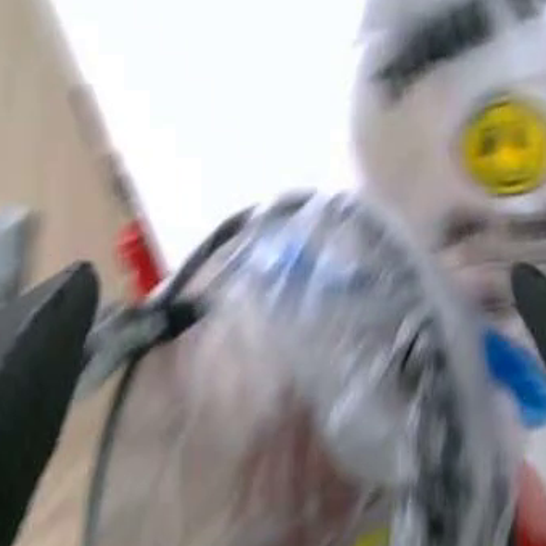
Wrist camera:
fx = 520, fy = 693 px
Question: Does the yellow smiley @ (508,145) measure less than 13 cm from side to side? Write 1 for yes and 0 for no.
Answer: 1

Question: What distance separates the yellow smiley @ (508,145) from the camera? A rough figure will do.
Answer: about 43 cm

